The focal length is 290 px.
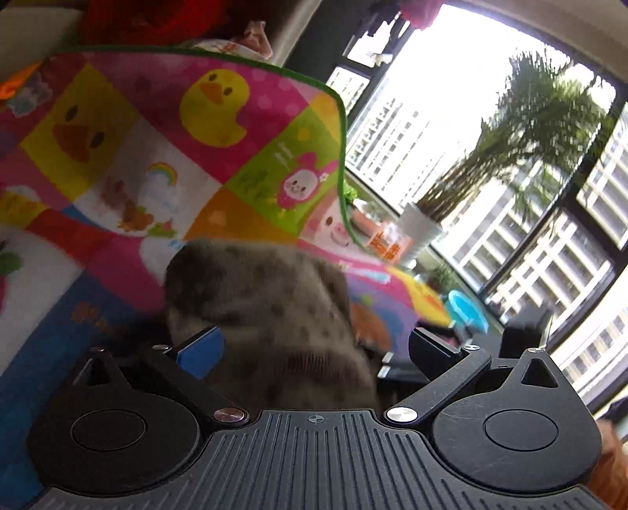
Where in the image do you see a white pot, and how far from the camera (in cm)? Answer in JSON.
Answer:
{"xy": [422, 228], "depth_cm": 177.2}

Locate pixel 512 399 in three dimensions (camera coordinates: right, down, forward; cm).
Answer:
(5.1, 3.6, 5.7)

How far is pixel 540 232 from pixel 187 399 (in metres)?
2.167

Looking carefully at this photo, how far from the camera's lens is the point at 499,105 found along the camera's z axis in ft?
4.949

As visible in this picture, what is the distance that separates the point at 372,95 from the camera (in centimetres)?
247.6

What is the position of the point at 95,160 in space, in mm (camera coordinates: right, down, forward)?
(-363, -165, 363)

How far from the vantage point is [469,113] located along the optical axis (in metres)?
1.862

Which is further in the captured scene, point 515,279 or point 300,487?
point 515,279

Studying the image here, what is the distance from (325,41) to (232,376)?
1.138 metres

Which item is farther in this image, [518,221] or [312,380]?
[518,221]

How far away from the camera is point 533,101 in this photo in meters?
1.284

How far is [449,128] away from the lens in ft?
6.634

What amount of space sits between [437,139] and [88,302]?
2497 millimetres

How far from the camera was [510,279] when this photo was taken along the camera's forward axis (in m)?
1.786

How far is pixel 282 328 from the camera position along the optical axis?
7.10 inches

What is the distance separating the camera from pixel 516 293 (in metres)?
1.755

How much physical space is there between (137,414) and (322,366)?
142 mm

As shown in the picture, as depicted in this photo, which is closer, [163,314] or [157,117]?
[163,314]
